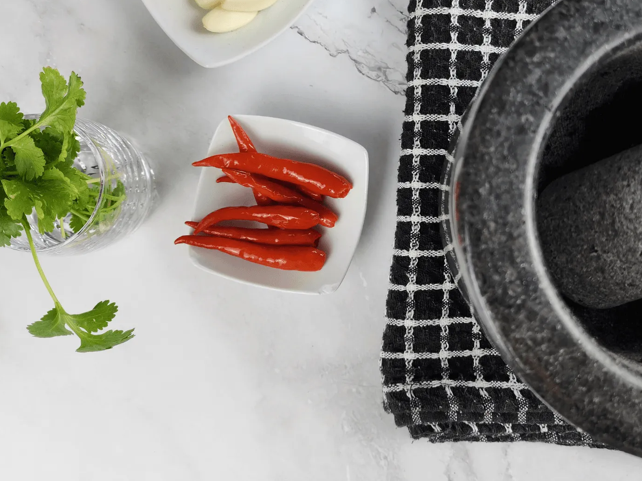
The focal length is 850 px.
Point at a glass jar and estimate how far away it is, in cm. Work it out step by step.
Pixel: (110, 202)
Edge pixels: (47, 254), (136, 148)
Span in the image = sqrt((136 - 47)^2 + (254 - 148)^2) = 138 px
Real span: about 5.8 cm
Depth = focal length * real span / span in the image = 850 * 5.8 / 138 = 35.7 cm
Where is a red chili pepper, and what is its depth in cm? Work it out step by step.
Pixel: (283, 171)
Edge pixels: (194, 162), (351, 186)
Span in the image = sqrt((351 - 194)^2 + (186 - 162)^2) = 159 px
Real span: about 6.7 cm
Depth = focal length * real span / span in the image = 850 * 6.7 / 159 = 35.8 cm
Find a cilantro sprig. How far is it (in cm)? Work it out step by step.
Pixel: (40, 190)
Edge pixels: (12, 104), (90, 351)
Span in the image = sqrt((90 - 12)^2 + (351 - 104)^2) = 259 px
Real span: about 9.8 cm
Depth = focal length * real span / span in the image = 850 * 9.8 / 259 = 32.2 cm
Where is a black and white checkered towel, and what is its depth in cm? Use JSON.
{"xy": [422, 278], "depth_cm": 33.4}
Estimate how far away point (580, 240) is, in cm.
26.5
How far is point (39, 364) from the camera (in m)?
0.39
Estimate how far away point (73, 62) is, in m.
0.39
